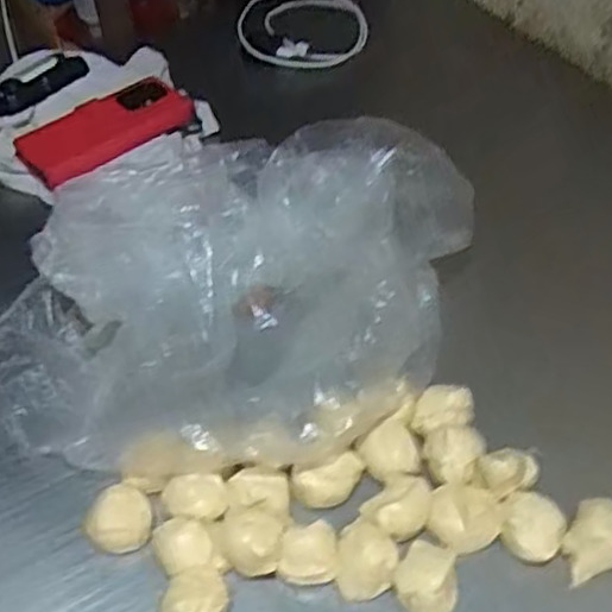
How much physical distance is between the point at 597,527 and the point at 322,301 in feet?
0.81

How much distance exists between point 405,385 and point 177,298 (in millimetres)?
176

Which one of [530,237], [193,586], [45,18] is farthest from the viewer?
[45,18]

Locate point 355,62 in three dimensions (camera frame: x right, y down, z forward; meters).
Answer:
(0.058, -0.284, 0.929)

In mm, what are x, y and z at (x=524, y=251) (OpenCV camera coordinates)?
(219, -55, 801)

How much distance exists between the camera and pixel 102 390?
567 millimetres

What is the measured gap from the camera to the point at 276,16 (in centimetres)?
91.8

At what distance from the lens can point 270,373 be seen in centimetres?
60.9

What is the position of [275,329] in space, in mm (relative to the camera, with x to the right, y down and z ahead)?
(-24, 19, 630)

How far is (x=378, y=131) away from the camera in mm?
605

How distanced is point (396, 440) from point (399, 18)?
23.80 inches

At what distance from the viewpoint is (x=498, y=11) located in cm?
97.0

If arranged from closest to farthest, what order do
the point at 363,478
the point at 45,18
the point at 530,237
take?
the point at 363,478, the point at 530,237, the point at 45,18

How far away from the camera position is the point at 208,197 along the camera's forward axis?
25.70 inches

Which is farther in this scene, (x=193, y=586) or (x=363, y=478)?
(x=363, y=478)

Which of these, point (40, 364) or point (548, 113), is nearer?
point (40, 364)

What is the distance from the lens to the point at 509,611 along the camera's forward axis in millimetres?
516

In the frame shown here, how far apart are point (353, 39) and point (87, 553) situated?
2.120 feet

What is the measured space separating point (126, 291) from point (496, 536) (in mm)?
300

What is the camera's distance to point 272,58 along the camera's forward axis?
895mm

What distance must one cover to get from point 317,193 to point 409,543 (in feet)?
0.90

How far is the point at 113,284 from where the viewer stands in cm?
55.0

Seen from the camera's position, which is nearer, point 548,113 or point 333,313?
point 333,313
